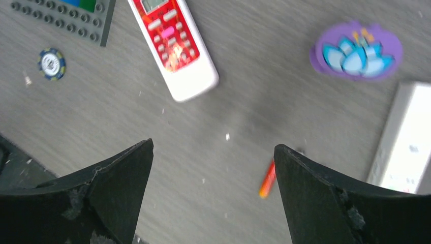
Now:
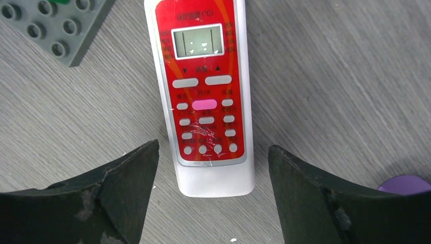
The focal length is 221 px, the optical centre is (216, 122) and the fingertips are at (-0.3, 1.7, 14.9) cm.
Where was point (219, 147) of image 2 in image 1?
[184, 55]
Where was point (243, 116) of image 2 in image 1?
[190, 29]
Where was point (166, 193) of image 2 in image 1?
[171, 113]
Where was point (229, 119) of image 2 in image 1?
[183, 35]
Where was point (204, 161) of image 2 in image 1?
[179, 68]
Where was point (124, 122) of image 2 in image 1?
[134, 71]
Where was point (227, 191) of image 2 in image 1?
[200, 84]
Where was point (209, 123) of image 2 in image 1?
[173, 42]
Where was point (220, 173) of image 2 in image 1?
[191, 72]
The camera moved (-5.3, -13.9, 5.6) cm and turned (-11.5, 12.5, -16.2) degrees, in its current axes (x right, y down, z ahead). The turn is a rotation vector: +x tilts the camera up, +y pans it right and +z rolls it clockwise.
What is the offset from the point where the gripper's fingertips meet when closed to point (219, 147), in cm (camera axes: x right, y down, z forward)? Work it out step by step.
Match in image 1: (184, 55)
Lens distortion: small
With the camera's turn undone = (184, 55) rotated by (11.5, -12.5, 16.2) degrees = (158, -17)
Shift in y = -17 - 147 = -164 px
Pixels from centre = -17 - 122 = -139 px
Depth = (focal length × move down - pixels from centre × move ahead) / shift = (221 × (-13.9) - (-139) × 5.6) / (-164) = (-3071.9 - (-778.4)) / (-164) = -2293.5 / (-164) = 14.0 cm
Right of the camera = (x - centre x) × depth / focal length = (219 - 216) × 14.0 / 221 = 0.2 cm
Down from the camera = (y - centre y) × depth / focal length = (147 - 122) × 14.0 / 221 = 1.6 cm
Offset = (right, down, depth) - fingertips = (0.2, 1.6, 14.0) - (-0.3, 1.7, 14.9) = (0.5, -0.1, -0.9) cm
Between the fingers? yes
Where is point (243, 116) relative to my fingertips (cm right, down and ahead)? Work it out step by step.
Match in image 1: (190, 29)
Lens distortion: small
With the camera's turn undone = (190, 29) rotated by (11.5, -12.5, 16.2) degrees = (172, -46)
Shift in y = -46 - 116 = -162 px
Pixels from centre = -46 - 122 = -168 px
Depth = (focal length × move down - pixels from centre × move ahead) / shift = (221 × (-13.9) - (-168) × 5.6) / (-162) = (-3071.9 - (-940.8)) / (-162) = -2131.1 / (-162) = 13.2 cm
Right of the camera = (x - centre x) × depth / focal length = (243 - 216) × 13.2 / 221 = 1.6 cm
Down from the camera = (y - centre y) × depth / focal length = (116 - 122) × 13.2 / 221 = -0.4 cm
Offset = (right, down, depth) - fingertips = (1.6, -0.4, 13.2) - (-0.3, 1.7, 14.9) = (1.9, -2.1, -1.7) cm
Between the fingers? no
